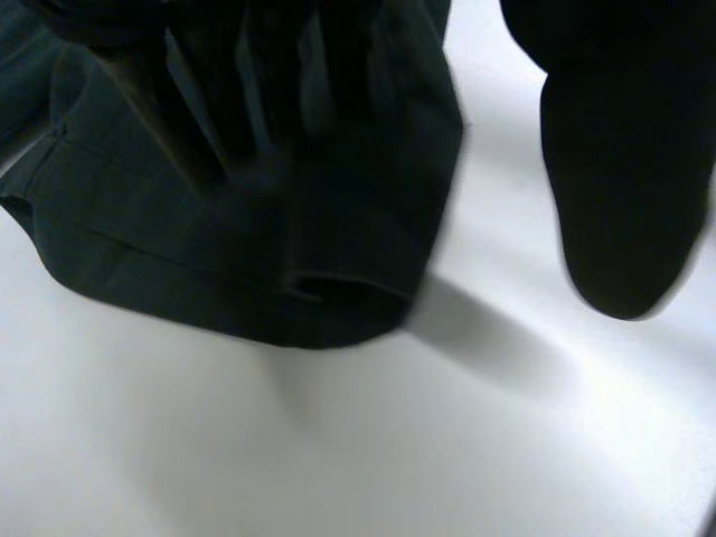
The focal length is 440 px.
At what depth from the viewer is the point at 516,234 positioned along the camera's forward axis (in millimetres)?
296

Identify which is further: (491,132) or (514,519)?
(491,132)

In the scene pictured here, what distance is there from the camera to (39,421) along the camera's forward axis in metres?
0.272

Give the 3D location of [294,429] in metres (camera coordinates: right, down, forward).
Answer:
(-0.038, 0.093, 0.261)

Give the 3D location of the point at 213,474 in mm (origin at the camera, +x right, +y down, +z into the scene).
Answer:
(-86, 119, 256)

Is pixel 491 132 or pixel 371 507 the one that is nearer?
pixel 371 507

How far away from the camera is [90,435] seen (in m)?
0.268

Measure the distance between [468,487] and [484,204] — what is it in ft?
0.590

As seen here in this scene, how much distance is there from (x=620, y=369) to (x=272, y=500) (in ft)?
0.721

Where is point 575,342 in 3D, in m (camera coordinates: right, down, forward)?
(0.134, 0.044, 0.271)

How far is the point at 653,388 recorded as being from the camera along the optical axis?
0.850 ft

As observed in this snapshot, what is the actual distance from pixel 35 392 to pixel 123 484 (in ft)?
0.287

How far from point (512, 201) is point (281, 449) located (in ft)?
0.725

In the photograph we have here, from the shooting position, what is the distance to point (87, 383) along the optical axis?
0.919 feet

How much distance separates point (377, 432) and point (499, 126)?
0.767 feet

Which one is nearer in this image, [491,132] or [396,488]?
[396,488]

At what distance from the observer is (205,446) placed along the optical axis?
0.261 m

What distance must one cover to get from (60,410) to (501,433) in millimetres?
272

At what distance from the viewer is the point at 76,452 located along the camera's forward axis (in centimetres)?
26.4

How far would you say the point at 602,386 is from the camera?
0.261 m

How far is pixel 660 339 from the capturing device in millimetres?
269
